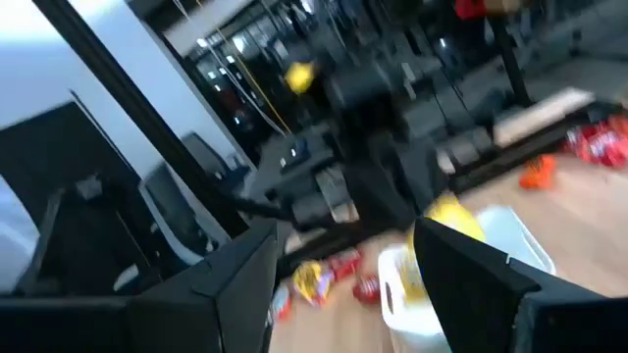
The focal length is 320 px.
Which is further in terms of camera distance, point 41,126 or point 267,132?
point 267,132

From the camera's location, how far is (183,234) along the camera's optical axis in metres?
1.767

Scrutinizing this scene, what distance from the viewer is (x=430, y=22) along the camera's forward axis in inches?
126.66

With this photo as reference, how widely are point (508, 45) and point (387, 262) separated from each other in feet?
8.343

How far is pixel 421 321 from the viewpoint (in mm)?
384

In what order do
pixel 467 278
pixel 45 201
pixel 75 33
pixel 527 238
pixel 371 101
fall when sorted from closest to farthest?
pixel 467 278
pixel 371 101
pixel 527 238
pixel 75 33
pixel 45 201

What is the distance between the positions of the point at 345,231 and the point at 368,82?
481 millimetres

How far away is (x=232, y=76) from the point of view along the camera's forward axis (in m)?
3.412

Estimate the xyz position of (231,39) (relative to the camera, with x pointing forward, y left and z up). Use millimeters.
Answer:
(3303, 925, 1432)

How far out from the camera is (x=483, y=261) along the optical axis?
7.2 centimetres

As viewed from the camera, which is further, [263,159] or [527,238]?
[263,159]

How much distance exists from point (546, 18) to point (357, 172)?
3.404m

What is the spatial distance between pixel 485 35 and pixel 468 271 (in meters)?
3.815

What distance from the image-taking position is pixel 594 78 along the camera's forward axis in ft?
7.220

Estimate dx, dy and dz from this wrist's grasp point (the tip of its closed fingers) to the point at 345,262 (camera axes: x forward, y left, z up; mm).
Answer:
(526, -42, -152)

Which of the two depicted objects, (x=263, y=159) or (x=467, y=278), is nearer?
(x=467, y=278)

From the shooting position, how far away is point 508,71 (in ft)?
7.938

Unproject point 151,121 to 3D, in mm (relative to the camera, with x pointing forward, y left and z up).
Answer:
(567, 302, 100)

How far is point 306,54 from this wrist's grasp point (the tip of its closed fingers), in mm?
221

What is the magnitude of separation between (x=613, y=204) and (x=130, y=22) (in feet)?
12.499

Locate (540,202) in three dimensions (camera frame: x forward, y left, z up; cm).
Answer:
(51.0, -35.6, -4.1)

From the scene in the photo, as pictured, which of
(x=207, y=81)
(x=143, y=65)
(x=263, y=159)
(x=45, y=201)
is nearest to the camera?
(x=263, y=159)

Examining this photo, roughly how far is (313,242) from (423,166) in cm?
55.4

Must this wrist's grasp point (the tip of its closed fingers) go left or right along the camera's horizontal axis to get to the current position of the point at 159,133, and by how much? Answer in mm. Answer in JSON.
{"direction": "left", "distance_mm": 302}

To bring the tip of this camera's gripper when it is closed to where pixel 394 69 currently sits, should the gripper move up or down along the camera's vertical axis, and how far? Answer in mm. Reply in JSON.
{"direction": "up", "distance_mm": 100}

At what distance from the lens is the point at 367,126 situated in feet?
0.843

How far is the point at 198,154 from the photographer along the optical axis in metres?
3.291
